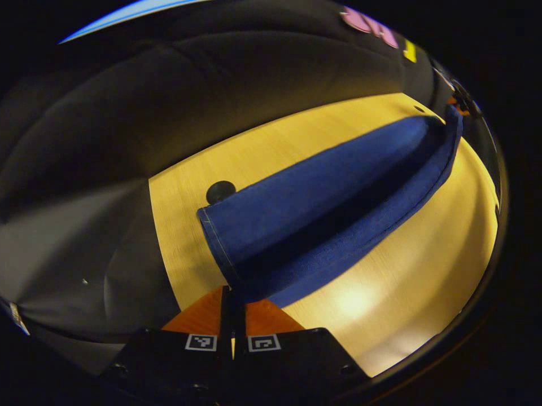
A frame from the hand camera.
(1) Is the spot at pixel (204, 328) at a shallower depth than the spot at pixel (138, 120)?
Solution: Yes
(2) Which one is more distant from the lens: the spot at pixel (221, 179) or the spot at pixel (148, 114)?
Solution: spot at pixel (221, 179)
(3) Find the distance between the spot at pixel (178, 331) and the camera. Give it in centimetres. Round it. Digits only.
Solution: 6
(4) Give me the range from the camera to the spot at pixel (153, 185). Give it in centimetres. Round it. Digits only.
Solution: 26
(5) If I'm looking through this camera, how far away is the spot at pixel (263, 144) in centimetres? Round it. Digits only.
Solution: 28
